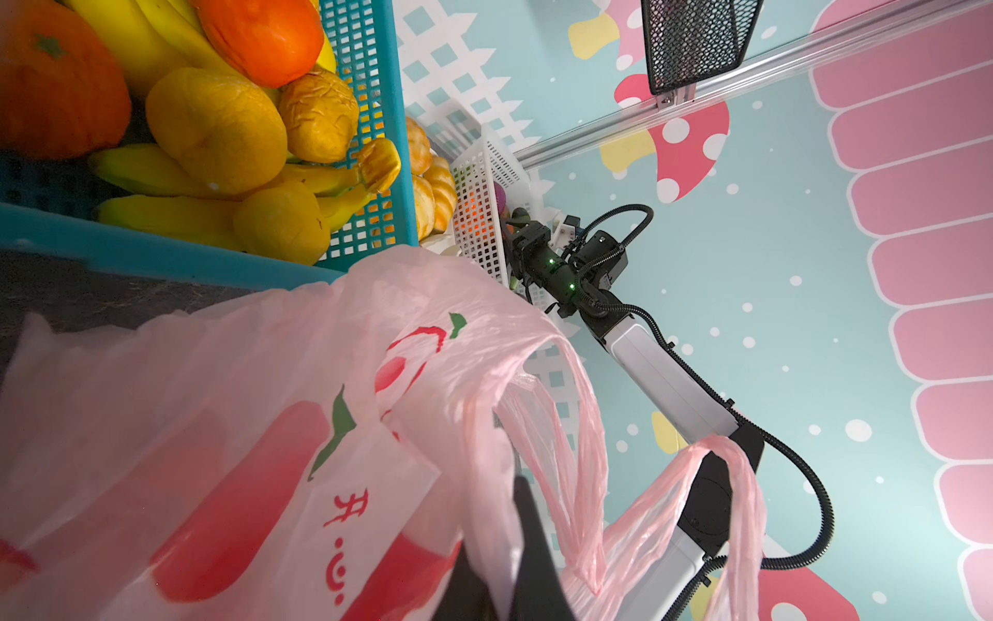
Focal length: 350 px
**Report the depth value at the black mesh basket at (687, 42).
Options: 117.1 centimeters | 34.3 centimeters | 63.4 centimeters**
34.3 centimeters

